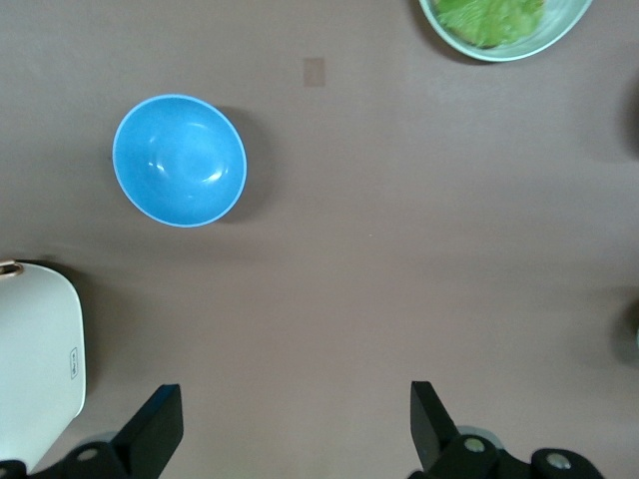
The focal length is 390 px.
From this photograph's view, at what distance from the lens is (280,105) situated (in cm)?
43.4

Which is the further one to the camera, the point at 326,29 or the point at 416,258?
the point at 416,258

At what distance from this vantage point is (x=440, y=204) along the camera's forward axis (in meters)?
0.48

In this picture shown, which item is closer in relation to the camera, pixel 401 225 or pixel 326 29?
pixel 326 29

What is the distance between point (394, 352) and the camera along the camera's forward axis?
0.54 meters

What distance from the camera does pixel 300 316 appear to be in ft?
1.69

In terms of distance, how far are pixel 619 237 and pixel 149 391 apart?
2.201 feet

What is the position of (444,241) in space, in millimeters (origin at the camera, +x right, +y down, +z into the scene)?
(156, -2, 494)

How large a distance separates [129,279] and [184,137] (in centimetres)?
19.7

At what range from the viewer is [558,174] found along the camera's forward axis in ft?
1.56

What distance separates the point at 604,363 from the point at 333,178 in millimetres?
488

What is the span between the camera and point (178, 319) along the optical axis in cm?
50.7

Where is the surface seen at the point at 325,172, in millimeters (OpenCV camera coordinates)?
(4, -85, 459)

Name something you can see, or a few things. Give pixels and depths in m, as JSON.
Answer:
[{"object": "toaster", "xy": [35, 364], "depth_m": 0.402}, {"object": "blue bowl", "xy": [180, 161], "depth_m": 0.436}]

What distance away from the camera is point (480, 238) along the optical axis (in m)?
0.49

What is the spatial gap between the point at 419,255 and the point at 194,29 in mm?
368

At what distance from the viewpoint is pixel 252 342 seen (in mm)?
523

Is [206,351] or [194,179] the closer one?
[194,179]
